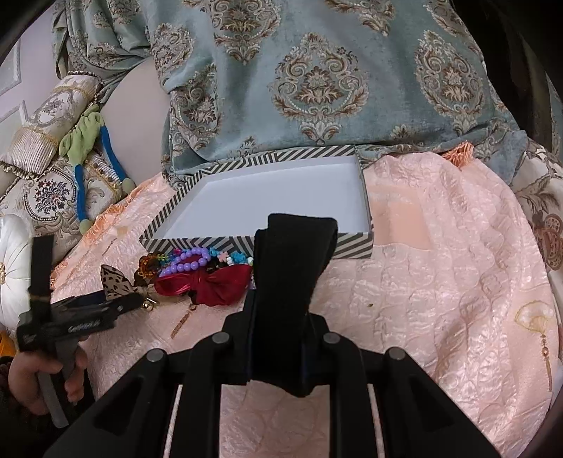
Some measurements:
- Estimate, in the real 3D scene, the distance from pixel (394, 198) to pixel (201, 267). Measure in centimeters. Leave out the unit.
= 24
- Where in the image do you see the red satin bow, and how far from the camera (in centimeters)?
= (214, 285), 18 cm
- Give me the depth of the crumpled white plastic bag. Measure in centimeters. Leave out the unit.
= not in view
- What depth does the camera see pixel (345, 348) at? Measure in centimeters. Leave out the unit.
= 7
